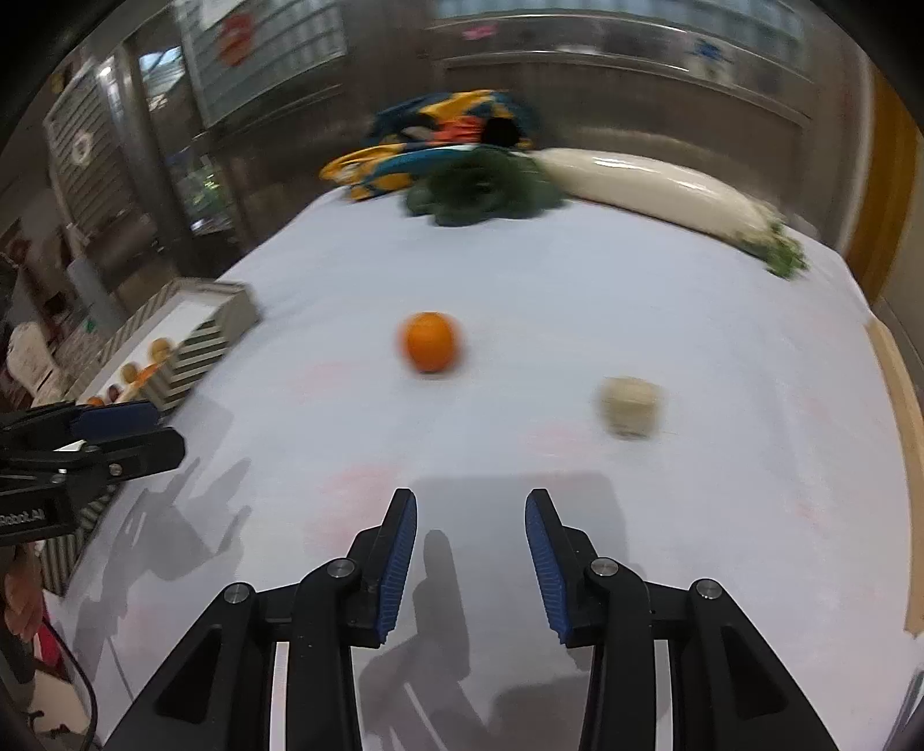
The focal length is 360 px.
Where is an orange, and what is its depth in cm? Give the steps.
Position in the image: (428, 342)
Edge pixels: (429, 312), (429, 372)
Apparent span = 372 − 312 = 60 px
True span ≈ 3.3 cm
Distance from the camera = focal length × true span / apparent span = 360 × 3.3 / 60 = 19.8 cm
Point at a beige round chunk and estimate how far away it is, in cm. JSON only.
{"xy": [630, 402], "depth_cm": 14.6}
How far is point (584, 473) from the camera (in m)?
0.15
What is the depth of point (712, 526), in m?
0.12
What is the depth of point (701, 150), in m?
0.35
